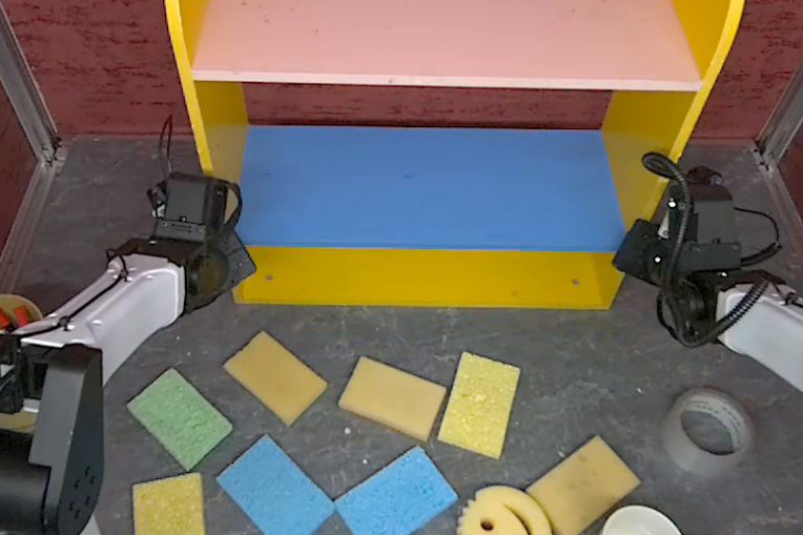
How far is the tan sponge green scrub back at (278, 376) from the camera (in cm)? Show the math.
Real span ≈ 11.6 cm
Edge pixels: (246, 344), (310, 408)
Span in pixels = √((310 - 246)² + (408 - 344)²) = 91 px
Focal length ≈ 760 px
Distance from the camera = focal length · real span / span in pixels = 760 · 11.6 / 91 = 96.9 cm
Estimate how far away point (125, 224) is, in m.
1.123
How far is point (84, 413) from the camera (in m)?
0.493
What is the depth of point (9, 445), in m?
0.491
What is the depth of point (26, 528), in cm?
47.9
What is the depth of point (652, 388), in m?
0.968
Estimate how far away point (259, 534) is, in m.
0.842
